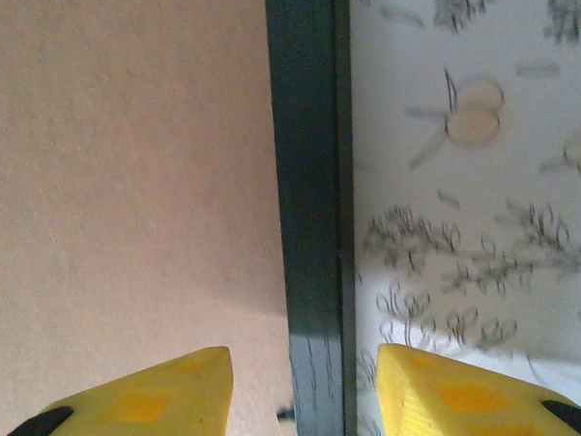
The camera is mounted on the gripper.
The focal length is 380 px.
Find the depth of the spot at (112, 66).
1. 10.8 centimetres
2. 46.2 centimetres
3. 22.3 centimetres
1
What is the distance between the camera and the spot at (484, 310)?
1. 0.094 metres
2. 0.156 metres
1
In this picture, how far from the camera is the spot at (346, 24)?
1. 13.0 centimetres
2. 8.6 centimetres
2
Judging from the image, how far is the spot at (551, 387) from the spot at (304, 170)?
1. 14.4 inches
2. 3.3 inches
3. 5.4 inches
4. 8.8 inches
2
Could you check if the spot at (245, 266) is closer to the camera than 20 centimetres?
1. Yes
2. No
1
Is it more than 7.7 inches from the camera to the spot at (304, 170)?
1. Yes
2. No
2
